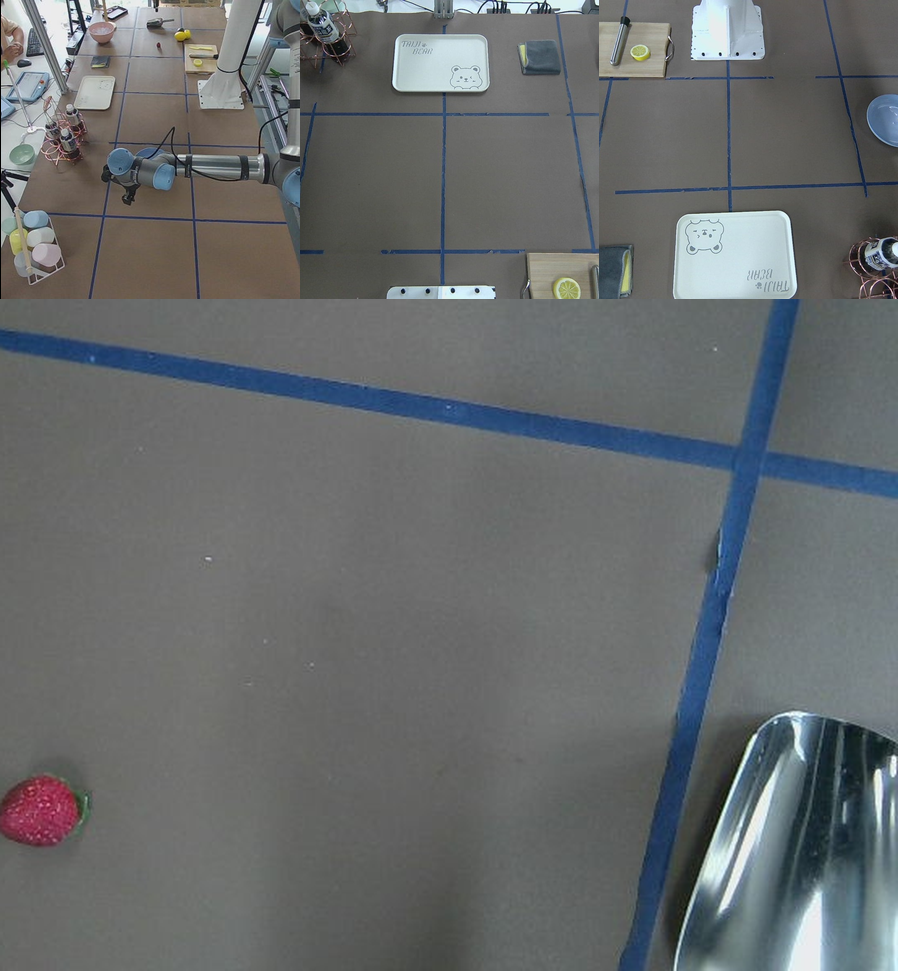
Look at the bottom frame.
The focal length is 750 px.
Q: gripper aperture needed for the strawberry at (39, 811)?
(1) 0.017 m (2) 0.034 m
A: 2
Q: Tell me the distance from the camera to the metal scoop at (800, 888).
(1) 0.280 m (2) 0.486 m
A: 1
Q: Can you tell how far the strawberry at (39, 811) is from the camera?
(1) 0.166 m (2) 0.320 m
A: 2
